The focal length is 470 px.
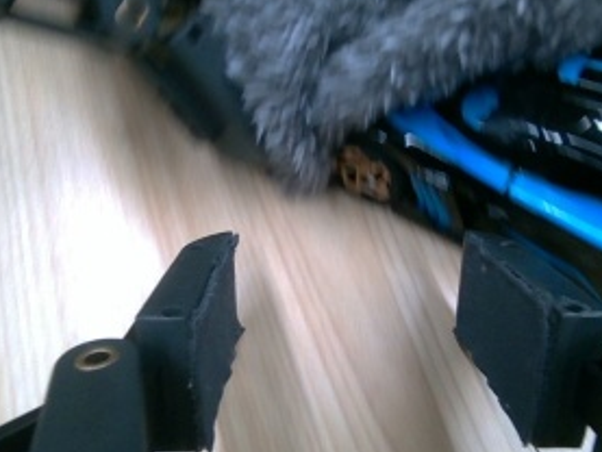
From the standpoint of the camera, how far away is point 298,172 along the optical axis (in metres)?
0.112

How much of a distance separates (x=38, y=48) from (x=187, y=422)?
13.6cm

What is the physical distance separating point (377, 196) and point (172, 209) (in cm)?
5.3

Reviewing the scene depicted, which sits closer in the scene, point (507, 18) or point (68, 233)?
point (507, 18)

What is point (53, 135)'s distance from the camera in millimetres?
134

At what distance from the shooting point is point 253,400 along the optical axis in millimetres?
101

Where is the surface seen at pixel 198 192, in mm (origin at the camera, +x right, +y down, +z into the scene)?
(-27, -9, 125)

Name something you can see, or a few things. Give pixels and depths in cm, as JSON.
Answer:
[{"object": "car", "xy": [590, 179], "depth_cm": 9.8}]

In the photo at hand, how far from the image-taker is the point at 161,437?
67mm

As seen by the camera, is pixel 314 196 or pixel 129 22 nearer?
pixel 129 22

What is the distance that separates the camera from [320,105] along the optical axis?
102mm

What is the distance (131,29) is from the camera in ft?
0.295

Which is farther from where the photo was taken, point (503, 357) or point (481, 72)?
point (481, 72)

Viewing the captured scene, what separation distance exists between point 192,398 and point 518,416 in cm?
4.9

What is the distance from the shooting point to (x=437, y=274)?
114 mm

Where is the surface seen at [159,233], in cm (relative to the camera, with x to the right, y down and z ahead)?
(-3.6, 0.2, 12.0)

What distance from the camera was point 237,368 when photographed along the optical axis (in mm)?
104
